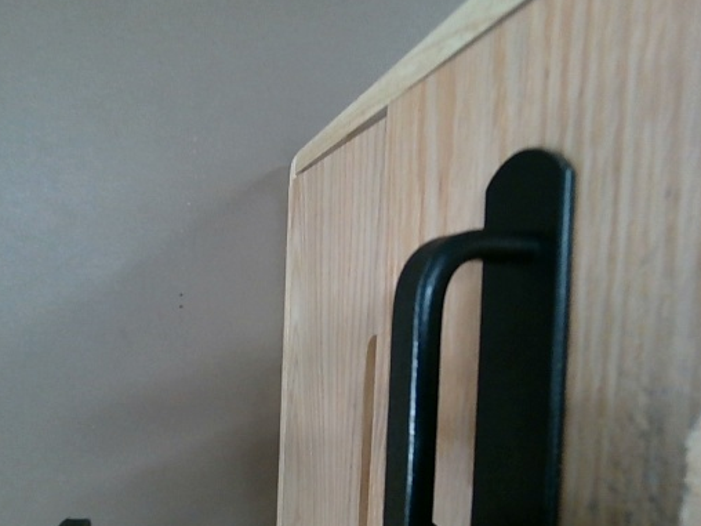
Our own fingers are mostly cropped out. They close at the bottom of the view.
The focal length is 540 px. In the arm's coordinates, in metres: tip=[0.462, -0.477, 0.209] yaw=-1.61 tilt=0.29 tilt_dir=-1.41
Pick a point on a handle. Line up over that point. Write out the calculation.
Handle: at (417, 447)
Spot straight below the gripper: (180, 379)
Offset right in the picture: about 0.027 m
Offset up in the picture: about 0.032 m, after correcting for the viewing angle (in raw pixels, the point is below the landing spot)
Picture right, in the arm's axes = (cos(yaw), sin(yaw)) = (cos(-1.61), sin(-1.61)) = (-0.039, -0.999)
Picture up, in the arm's axes = (-sin(yaw), cos(yaw)) = (0.999, -0.039)
Move = offset right * picture right + offset up * picture up = 0.027 * (-0.039, -0.999) + 0.032 * (0.999, -0.039) = (0.031, -0.028) m
Target = tip + move = (0.462, -0.477) + (0.031, -0.028) = (0.493, -0.505) m
Distance to move = sqrt(0.031^2 + (-0.028)^2) = 0.042 m
Lined up before moving (within 0.02 m)? 0.042 >= 0.02, so no
